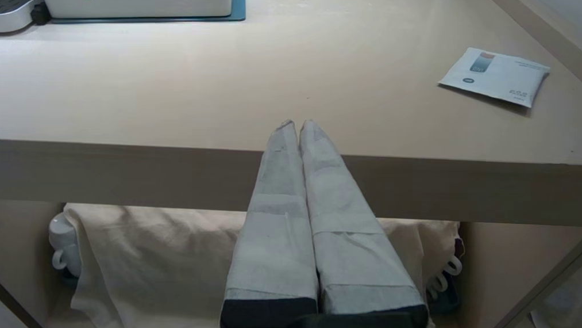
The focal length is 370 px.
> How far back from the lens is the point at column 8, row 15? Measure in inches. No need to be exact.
~19 in
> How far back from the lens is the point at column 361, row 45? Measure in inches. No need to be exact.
~21 in
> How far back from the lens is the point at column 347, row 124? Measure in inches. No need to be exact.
~15 in
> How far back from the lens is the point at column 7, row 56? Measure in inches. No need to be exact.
~18 in
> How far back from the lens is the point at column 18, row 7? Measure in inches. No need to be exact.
~20 in
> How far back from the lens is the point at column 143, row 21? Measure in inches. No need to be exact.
~22 in
